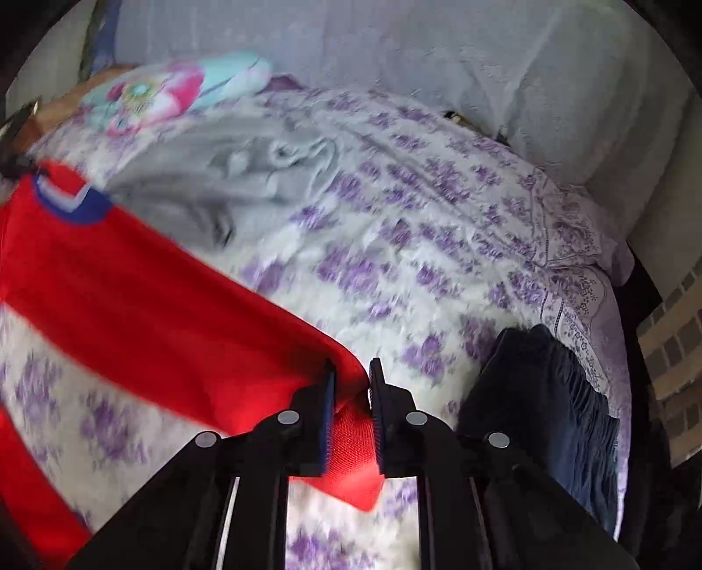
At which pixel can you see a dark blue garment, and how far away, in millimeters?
(540,408), 157 millimeters

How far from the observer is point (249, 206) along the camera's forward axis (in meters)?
0.22

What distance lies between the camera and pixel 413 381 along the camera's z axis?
0.687ft

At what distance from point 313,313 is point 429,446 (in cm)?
16.5

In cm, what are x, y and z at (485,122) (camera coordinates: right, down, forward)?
(26.2, -35.0, 40.5)

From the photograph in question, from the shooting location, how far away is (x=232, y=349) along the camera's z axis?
14.5 centimetres

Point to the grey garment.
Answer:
(210, 175)

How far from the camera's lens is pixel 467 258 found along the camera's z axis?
1.079ft

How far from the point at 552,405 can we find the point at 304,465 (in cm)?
19.6

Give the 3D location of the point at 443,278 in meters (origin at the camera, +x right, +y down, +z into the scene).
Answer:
(0.101, -0.023, 0.291)

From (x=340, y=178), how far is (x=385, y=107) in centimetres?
22.6

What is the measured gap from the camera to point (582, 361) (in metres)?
0.29

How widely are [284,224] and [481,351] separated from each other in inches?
9.56

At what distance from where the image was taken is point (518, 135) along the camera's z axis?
392mm

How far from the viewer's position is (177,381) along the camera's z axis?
0.14 m

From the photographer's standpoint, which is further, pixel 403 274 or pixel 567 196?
pixel 567 196

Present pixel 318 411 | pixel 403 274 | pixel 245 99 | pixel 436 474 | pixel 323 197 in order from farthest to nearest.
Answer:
pixel 245 99, pixel 323 197, pixel 403 274, pixel 318 411, pixel 436 474

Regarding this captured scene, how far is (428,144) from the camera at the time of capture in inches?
16.00

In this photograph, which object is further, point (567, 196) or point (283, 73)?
point (283, 73)
